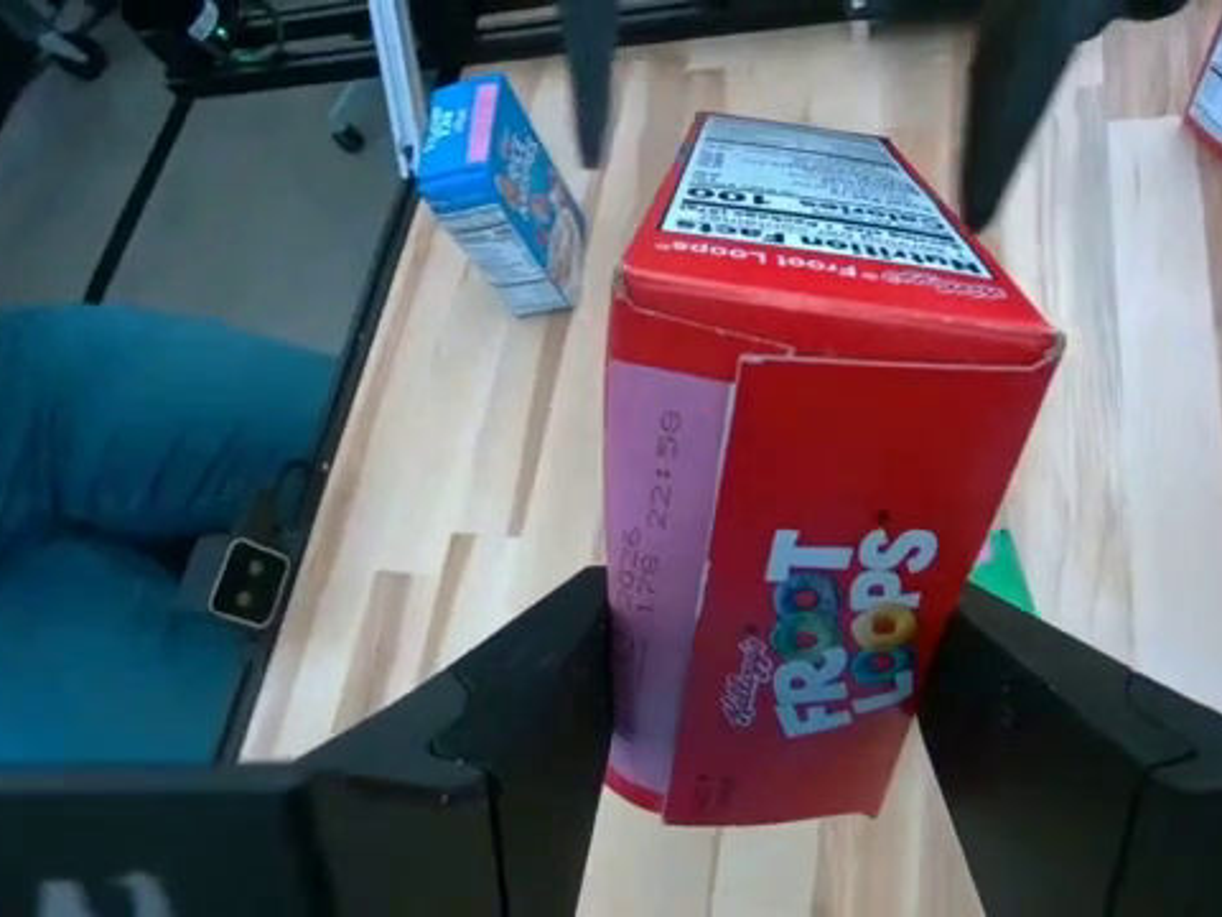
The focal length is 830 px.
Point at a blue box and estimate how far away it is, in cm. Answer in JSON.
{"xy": [497, 192], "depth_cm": 42.5}
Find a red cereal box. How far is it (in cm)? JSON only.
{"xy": [836, 352], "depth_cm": 7.4}
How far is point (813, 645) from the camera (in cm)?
9.2
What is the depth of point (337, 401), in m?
0.54
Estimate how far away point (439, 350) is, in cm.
53.8
